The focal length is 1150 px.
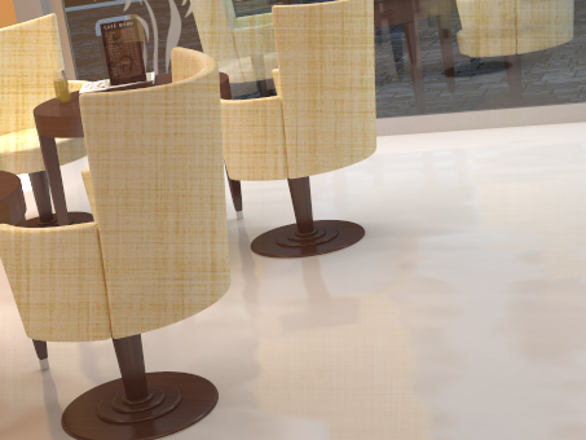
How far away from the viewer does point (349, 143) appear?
14.7 feet

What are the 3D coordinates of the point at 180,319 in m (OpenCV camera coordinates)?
(-0.30, 0.27, 3.08)

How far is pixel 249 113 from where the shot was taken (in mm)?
4365

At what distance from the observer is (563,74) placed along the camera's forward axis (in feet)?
20.1

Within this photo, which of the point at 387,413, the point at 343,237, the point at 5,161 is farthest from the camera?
the point at 5,161

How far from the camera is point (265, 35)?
658 centimetres

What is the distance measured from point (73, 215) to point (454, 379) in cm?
291

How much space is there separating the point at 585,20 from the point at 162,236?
3.67m

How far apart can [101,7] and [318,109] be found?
9.66 feet

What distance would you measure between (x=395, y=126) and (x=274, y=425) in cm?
351

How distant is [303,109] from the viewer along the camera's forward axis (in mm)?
4335

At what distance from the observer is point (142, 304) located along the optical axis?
301 centimetres

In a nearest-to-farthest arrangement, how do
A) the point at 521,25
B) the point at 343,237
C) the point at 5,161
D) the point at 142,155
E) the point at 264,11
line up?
the point at 142,155, the point at 343,237, the point at 5,161, the point at 521,25, the point at 264,11

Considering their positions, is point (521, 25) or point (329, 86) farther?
point (521, 25)

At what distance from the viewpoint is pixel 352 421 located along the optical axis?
10.4ft

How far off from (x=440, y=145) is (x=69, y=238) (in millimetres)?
3490

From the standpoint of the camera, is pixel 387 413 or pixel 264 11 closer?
pixel 387 413

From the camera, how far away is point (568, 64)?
240 inches

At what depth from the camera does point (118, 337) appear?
3.02 meters

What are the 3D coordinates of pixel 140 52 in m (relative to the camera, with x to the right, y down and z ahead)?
(-0.66, -0.73, 4.93)

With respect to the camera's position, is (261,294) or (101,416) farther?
(261,294)

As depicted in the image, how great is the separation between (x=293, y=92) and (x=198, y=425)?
59.2 inches

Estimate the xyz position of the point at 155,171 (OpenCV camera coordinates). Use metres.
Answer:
(-0.35, -0.12, 2.92)
